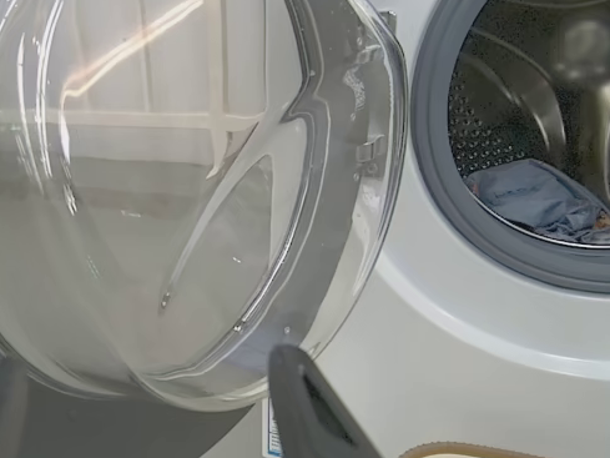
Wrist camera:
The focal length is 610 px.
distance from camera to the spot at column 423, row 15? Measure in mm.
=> 519 millimetres
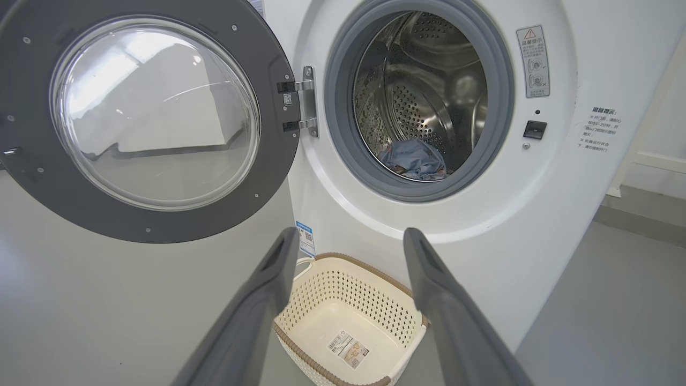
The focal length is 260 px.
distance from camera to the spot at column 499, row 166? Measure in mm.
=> 366 millimetres
